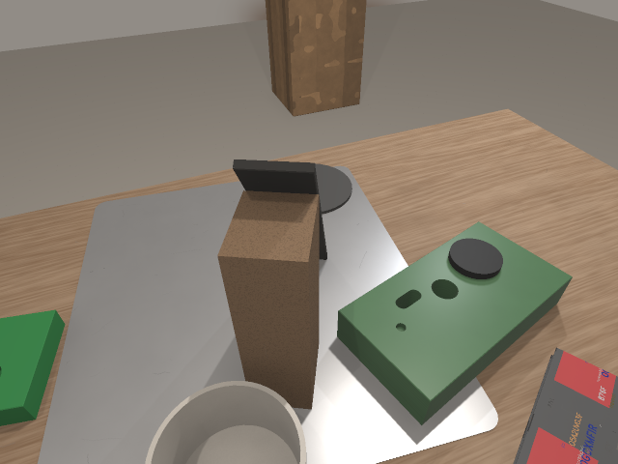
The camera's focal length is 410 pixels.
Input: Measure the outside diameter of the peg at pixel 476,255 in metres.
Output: 0.043m
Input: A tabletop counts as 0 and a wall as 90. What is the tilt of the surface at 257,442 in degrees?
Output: 0°
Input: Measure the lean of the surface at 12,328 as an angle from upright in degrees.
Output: 90°
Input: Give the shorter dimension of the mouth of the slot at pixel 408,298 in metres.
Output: 0.011m
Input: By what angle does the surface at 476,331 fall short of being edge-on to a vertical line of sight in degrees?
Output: 90°
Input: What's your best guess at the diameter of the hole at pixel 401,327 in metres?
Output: 0.007m
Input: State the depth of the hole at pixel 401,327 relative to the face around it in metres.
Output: 0.004m
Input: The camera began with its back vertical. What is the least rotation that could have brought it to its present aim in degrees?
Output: 41°
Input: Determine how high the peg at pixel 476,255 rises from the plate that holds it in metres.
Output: 0.007m
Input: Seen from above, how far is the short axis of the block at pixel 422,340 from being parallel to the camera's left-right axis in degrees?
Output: 54°
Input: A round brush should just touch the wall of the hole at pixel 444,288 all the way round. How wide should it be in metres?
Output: 0.021m
